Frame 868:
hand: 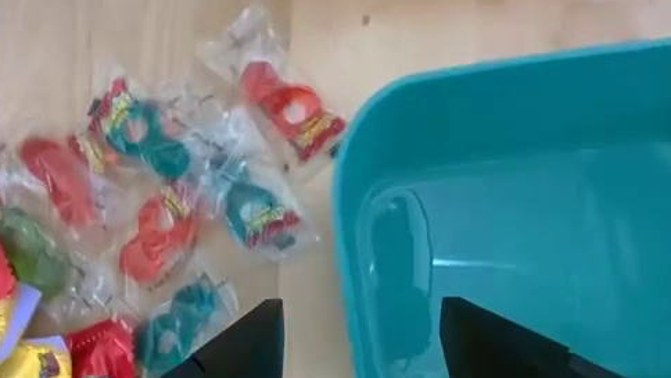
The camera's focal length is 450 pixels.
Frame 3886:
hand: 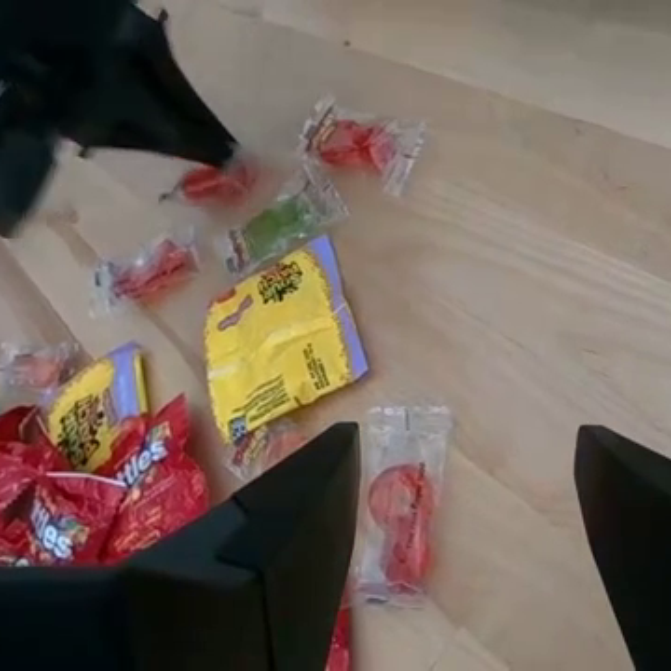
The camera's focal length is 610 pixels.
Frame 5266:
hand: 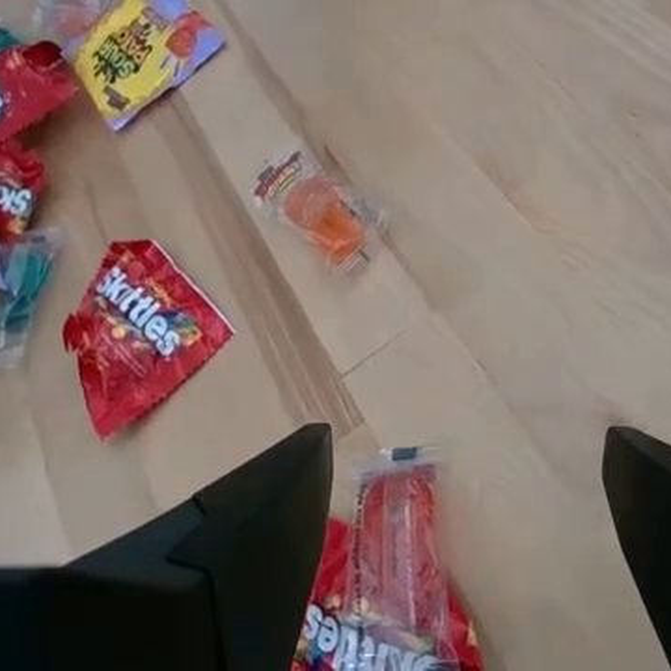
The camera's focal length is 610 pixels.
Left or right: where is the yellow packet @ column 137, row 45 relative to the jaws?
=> I'm going with left.
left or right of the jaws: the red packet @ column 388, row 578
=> Confirmed: left.
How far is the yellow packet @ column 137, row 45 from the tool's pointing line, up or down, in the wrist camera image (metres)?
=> Shift 0.092 meters up to line up.
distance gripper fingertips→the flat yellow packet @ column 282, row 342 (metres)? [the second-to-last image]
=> 0.179 meters in a straight line.
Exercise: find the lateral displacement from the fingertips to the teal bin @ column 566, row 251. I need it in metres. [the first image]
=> It comes to 0.114 meters right.
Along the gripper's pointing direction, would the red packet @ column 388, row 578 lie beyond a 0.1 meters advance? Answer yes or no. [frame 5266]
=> no
